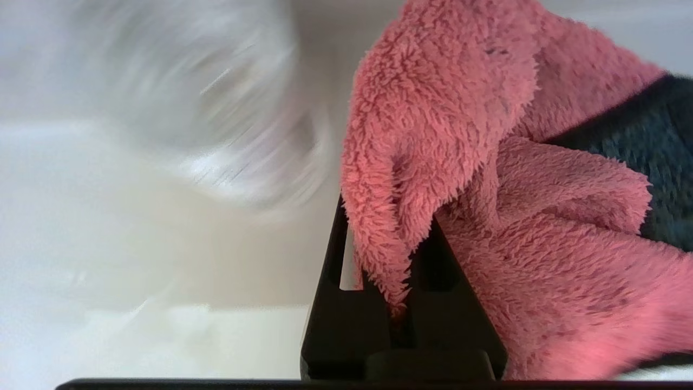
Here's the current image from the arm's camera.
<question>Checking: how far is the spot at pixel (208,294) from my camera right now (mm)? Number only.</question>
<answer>191</answer>
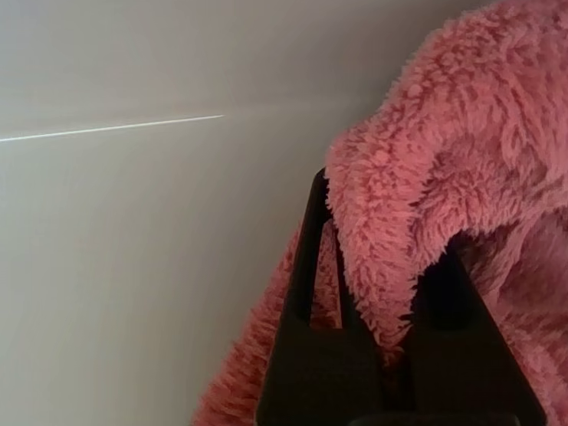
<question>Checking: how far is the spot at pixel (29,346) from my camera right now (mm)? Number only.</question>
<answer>164</answer>
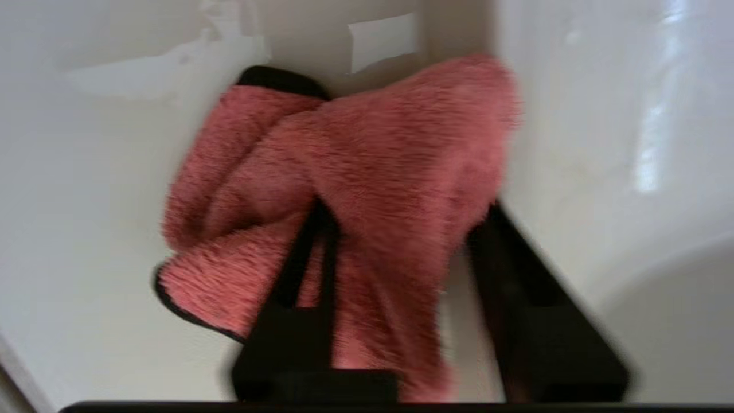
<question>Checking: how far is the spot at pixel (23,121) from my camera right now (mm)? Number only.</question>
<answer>158</answer>
